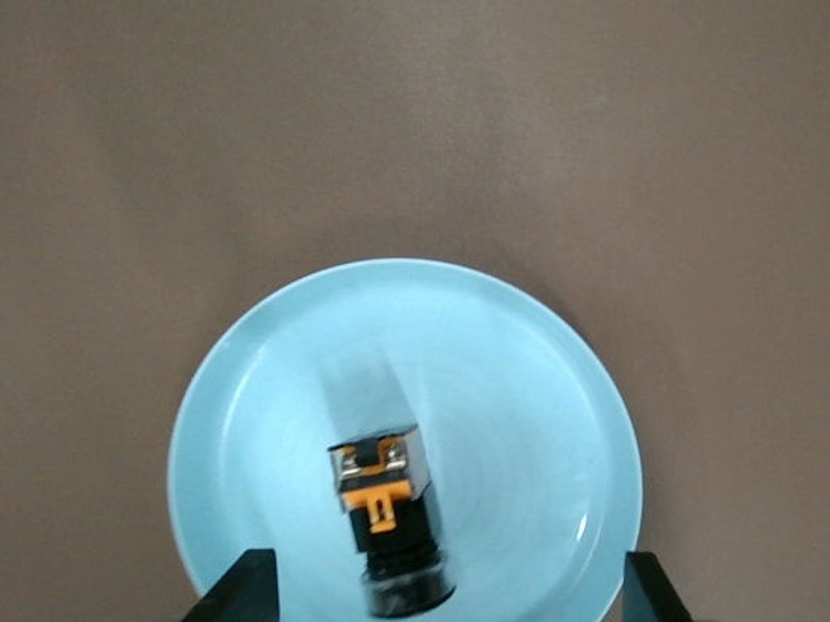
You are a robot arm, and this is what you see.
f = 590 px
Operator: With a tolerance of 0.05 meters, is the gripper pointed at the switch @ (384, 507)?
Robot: Yes.
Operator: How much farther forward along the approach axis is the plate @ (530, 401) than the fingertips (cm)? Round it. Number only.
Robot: 8
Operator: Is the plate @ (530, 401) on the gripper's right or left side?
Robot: right
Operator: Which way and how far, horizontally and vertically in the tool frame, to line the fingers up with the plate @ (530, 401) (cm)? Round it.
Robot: right 3; up 4
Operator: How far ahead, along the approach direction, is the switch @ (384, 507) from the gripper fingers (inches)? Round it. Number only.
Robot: 2
